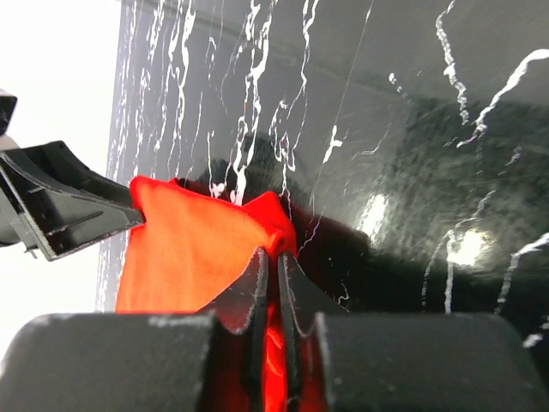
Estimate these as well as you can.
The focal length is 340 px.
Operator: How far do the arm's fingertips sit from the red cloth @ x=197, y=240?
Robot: 0.077 m away.
